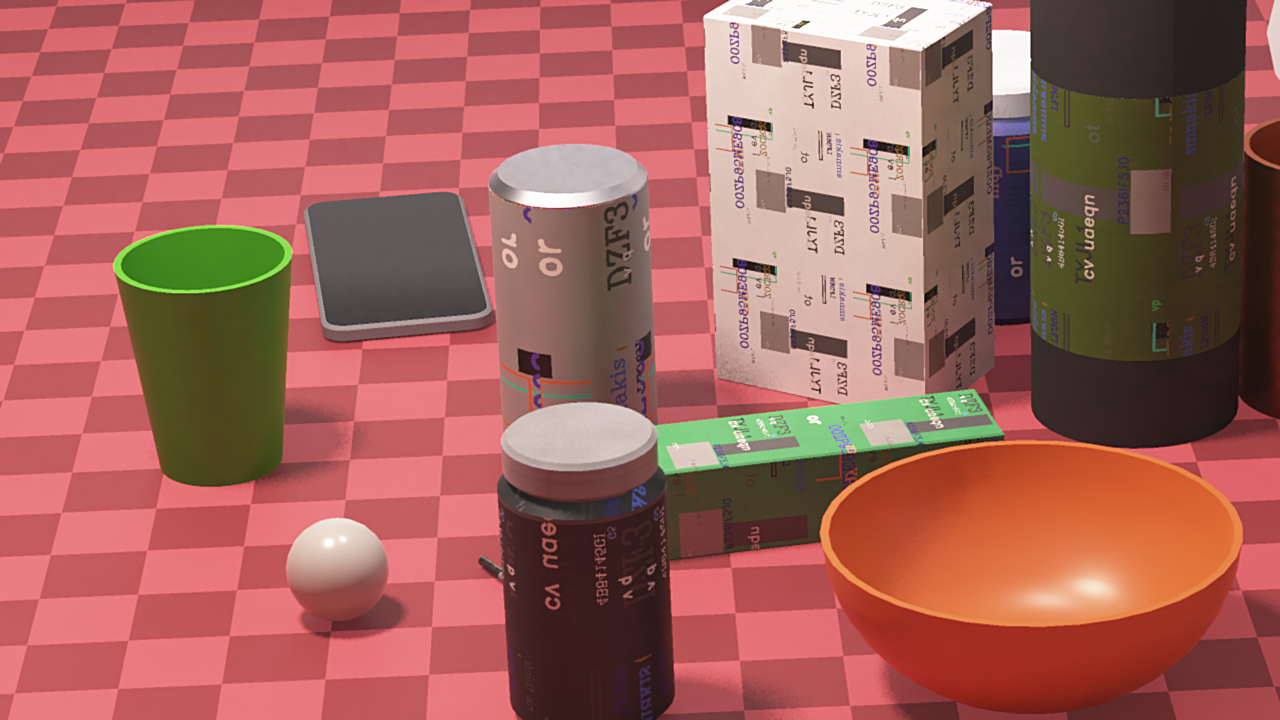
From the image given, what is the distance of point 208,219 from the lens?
6.412 feet

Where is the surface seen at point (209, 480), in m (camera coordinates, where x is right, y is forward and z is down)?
(-0.180, 1.672, 0.050)

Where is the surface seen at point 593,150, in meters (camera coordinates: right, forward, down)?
(-0.019, 1.674, -0.088)

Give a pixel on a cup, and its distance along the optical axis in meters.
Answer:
[210,348], 1.640 meters

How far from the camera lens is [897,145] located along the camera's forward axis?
1.66 m

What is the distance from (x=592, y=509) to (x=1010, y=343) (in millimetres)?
405

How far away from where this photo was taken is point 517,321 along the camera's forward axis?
5.438 ft

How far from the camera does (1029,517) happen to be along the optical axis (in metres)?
1.54

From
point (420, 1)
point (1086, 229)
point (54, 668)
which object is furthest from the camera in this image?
point (420, 1)

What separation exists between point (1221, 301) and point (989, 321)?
0.12 m

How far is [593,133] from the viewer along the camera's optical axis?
6.701 ft

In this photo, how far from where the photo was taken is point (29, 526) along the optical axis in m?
1.65

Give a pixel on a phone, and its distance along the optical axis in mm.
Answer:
(395, 267), 1866 mm

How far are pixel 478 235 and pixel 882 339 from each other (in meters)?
0.29

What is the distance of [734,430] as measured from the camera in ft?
5.28

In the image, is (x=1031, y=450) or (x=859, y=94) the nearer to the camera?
(x=1031, y=450)

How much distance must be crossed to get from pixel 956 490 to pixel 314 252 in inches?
17.83

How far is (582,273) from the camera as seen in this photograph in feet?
5.38

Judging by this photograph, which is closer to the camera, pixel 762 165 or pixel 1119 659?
pixel 1119 659
